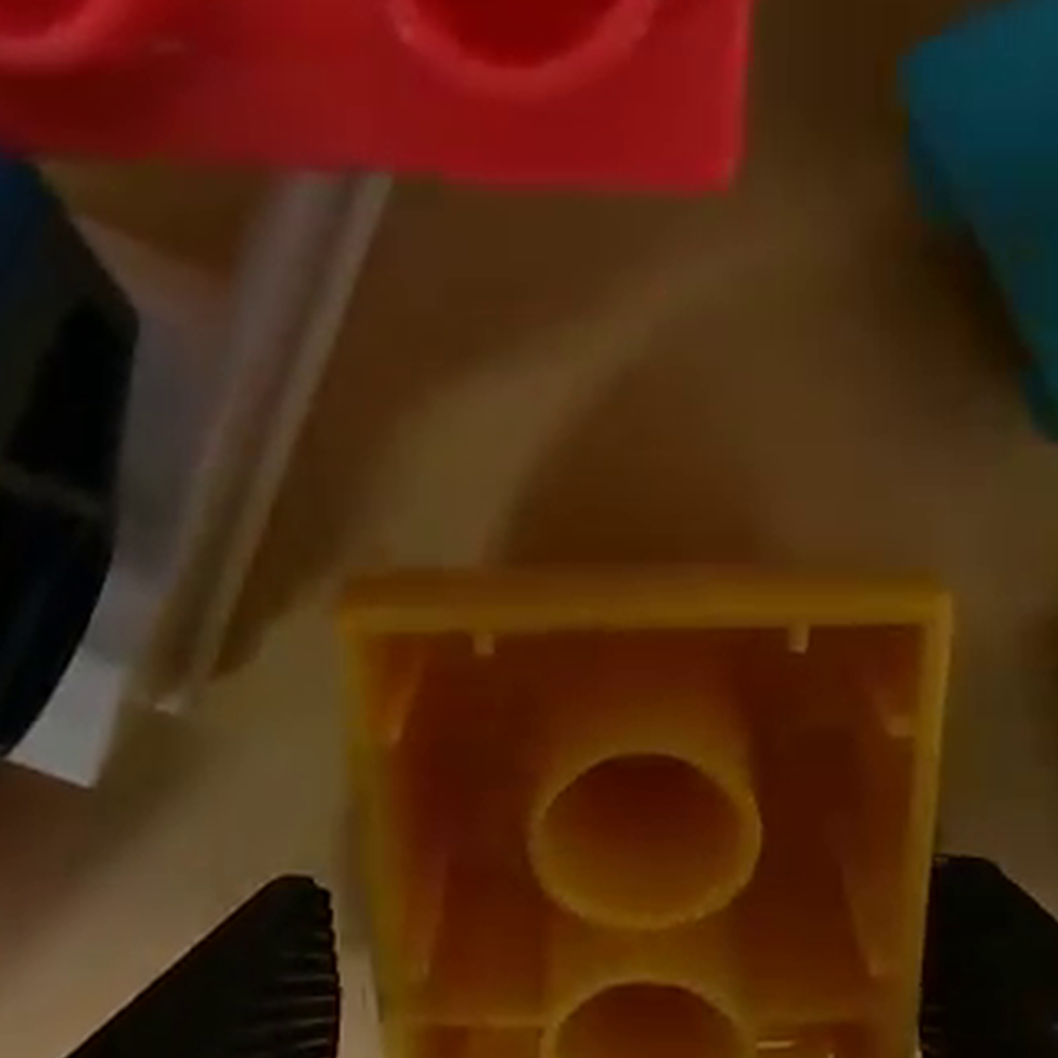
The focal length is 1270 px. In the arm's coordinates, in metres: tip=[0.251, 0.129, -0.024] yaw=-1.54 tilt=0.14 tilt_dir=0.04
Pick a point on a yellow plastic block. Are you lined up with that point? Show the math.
Yellow plastic block: pixel (645, 784)
Spot straight below the gripper: (632, 939)
Offset right in the image ≈ 0.002 m
Offset up in the image ≈ 0.017 m
Image right, in the arm's axes = (cos(yaw), sin(yaw)) = (cos(-1.54), sin(-1.54)) = (0.031, -1.000)
Image up, in the arm's axes = (-sin(yaw), cos(yaw)) = (1.000, 0.031)
Move = offset right * image right + offset up * image up = 0.002 * (0.031, -1.000) + 0.017 * (1.000, 0.031) = (0.017, -0.001) m
Target = tip + move = (0.251, 0.129) + (0.017, -0.001) = (0.268, 0.128) m
Length of the move = sqrt(0.017^2 + (-0.001)^2) = 0.017 m
Lined up (within 0.02 m)? 0.017 < 0.02, so yes
